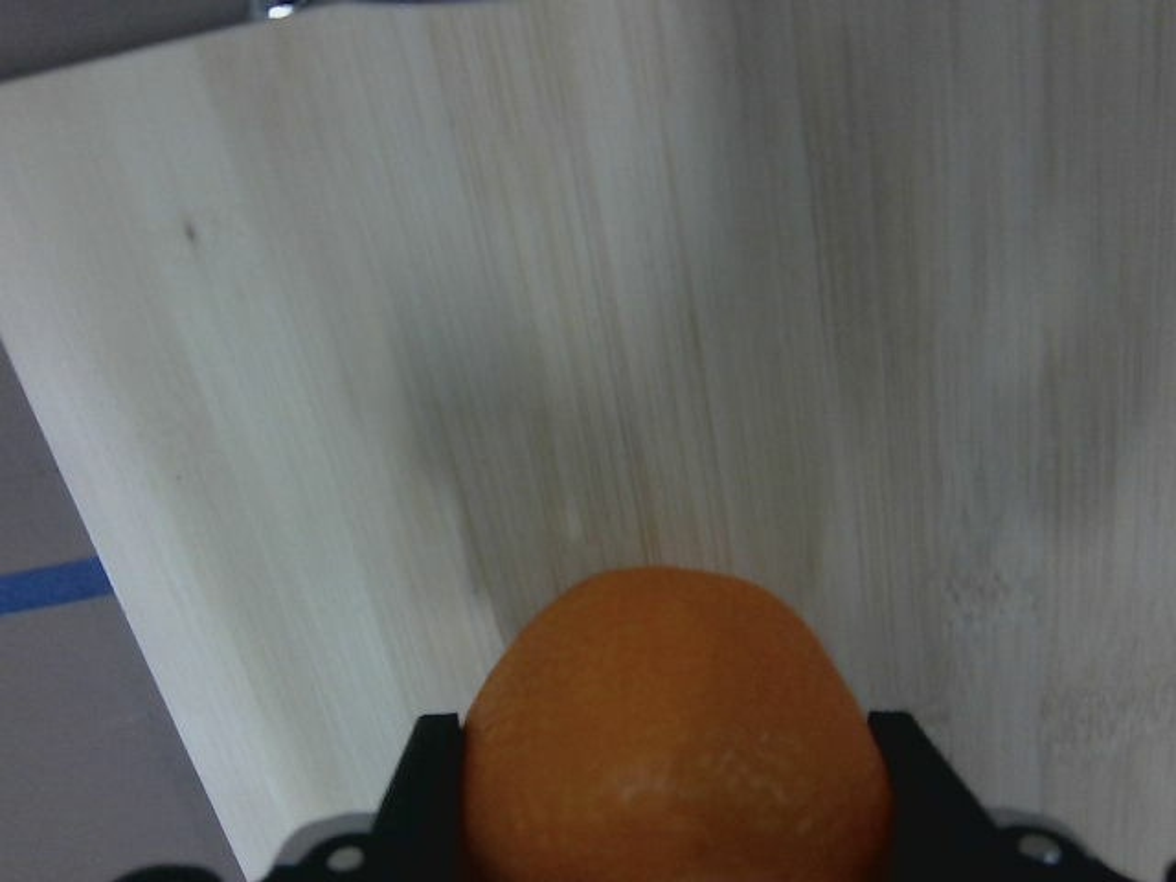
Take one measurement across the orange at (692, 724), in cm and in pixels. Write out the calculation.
Real span ≈ 6.3 cm
Endpoints: (465, 724), (864, 724)
Span in the image = 864 − 465 = 399 px
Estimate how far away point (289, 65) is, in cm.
13.9
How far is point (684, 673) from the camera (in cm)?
12.4
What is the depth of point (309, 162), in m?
0.144
